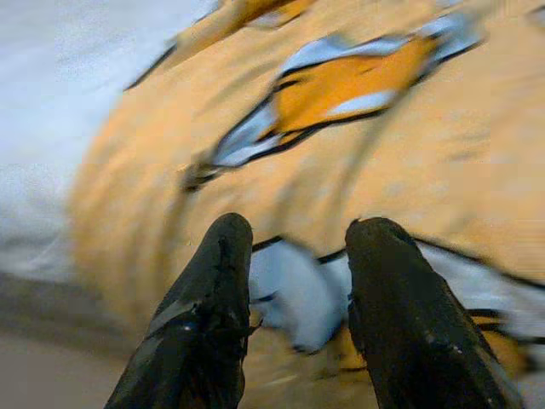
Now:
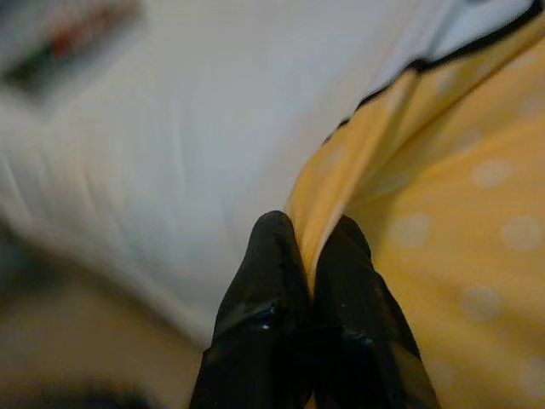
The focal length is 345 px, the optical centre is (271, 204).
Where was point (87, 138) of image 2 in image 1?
out of view
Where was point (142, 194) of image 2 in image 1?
out of view
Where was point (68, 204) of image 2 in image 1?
out of view
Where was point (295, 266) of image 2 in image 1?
on the gripper
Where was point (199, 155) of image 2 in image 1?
out of view
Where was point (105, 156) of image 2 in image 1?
out of view
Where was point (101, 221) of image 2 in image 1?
out of view
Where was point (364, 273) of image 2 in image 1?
on the gripper
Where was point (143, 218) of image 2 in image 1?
out of view
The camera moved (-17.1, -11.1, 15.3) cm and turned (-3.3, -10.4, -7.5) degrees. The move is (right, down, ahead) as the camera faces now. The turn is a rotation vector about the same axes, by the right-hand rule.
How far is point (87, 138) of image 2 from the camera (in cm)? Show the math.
Match in image 1: out of view, so can't triangulate
Estimated depth ≈ 38.3 cm
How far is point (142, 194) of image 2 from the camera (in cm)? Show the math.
Match in image 1: out of view, so can't triangulate
Estimated depth ≈ 31.4 cm
